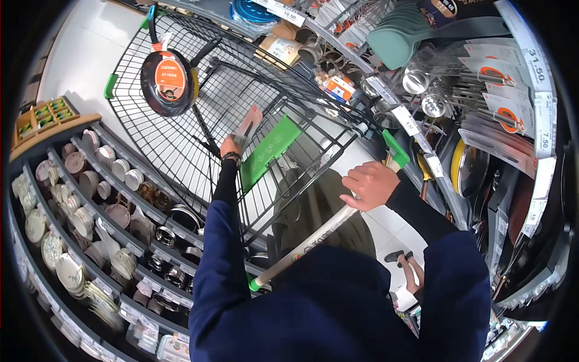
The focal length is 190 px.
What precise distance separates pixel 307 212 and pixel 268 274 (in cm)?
33.7

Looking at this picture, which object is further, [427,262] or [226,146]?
[226,146]

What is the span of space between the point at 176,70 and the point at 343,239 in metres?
0.831

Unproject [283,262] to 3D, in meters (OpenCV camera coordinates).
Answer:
(-0.027, 0.185, 0.437)

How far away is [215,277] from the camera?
0.263m

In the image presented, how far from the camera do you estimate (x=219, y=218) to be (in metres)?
0.377

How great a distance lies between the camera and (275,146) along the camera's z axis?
567 millimetres

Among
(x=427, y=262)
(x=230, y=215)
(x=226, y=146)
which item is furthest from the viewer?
(x=226, y=146)

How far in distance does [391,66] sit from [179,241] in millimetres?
1369

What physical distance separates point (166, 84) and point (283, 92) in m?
0.516

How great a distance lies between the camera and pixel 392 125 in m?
0.899

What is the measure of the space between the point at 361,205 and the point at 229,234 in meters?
0.275

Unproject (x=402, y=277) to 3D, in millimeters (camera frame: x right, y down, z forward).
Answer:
(1735, 1423, 2361)

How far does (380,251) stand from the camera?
6.459ft

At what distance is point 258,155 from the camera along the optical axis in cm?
62.4

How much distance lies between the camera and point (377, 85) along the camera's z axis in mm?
382

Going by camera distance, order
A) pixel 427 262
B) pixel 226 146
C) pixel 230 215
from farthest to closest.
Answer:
pixel 226 146
pixel 230 215
pixel 427 262

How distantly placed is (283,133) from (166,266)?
0.969 m

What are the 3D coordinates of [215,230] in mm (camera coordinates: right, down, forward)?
(-161, 87, 351)

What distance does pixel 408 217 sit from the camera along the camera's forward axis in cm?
31.2

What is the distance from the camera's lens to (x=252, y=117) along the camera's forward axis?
2.353ft

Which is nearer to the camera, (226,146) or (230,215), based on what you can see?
(230,215)
